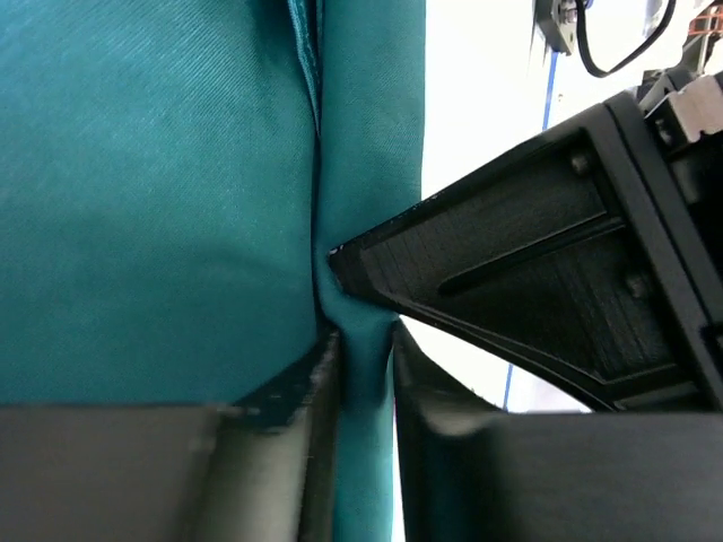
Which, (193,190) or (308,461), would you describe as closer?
(308,461)

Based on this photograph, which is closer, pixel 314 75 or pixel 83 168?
pixel 83 168

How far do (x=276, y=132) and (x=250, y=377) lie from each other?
0.067 m

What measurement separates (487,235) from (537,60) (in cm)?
23.6

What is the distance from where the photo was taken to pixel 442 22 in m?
0.182

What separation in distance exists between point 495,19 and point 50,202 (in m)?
0.224

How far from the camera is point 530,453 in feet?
0.107

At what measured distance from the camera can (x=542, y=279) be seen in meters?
0.101

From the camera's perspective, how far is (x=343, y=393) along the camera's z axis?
0.137 metres

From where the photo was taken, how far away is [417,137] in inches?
5.20

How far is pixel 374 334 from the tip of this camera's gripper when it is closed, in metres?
0.016

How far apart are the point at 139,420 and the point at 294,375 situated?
0.064 m

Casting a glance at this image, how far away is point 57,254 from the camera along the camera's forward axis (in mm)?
80

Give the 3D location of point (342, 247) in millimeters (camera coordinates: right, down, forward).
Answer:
(-7, -7, 124)

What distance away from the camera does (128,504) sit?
31 mm

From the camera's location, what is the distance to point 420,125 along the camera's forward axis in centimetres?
13.3

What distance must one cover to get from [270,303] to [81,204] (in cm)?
5.3

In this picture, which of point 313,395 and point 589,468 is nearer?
point 589,468

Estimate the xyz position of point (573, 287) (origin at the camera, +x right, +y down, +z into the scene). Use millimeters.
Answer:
(46, 3, 98)

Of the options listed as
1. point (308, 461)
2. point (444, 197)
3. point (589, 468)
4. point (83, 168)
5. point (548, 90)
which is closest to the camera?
point (589, 468)

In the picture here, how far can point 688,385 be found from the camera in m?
0.093

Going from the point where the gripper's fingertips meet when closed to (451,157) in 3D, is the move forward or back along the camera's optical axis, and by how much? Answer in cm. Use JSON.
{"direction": "forward", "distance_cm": 5.6}

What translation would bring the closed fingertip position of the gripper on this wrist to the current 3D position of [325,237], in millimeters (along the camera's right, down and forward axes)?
(-11, -29, -18)

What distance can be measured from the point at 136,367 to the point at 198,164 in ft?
0.155

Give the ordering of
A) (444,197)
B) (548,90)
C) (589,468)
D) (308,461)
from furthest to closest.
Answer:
(548,90) > (444,197) > (308,461) > (589,468)

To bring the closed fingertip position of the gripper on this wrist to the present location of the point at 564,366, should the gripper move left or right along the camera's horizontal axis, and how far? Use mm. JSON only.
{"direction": "right", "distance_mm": 48}

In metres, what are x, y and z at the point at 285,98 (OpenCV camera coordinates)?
(-0.022, -0.047, 0.119)
